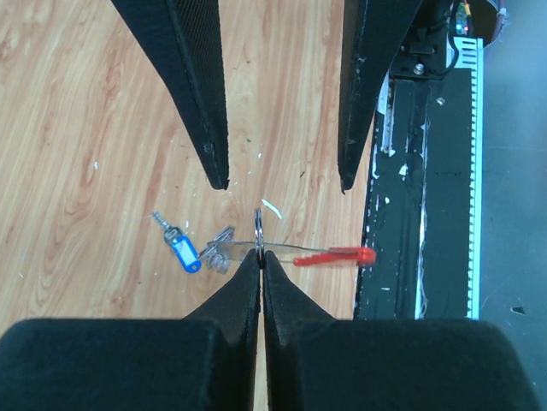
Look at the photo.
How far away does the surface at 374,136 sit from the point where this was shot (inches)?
roughly 18.6 in
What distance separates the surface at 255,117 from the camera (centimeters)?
roughly 48.8 cm
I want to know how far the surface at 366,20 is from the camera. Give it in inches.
roughly 3.2 in
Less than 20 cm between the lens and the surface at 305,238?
nope
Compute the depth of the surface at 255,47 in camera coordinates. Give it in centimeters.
roughly 51.8 cm
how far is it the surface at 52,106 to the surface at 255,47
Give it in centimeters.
roughly 29.9 cm
